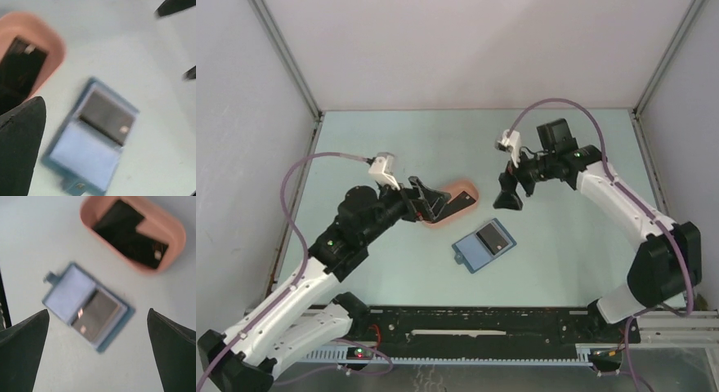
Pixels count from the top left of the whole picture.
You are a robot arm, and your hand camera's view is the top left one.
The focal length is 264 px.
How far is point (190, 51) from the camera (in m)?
0.625
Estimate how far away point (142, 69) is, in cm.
51.6
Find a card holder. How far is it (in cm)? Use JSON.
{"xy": [92, 143], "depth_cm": 38.9}
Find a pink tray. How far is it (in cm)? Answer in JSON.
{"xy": [53, 38], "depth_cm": 39.3}
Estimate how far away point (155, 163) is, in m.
0.450
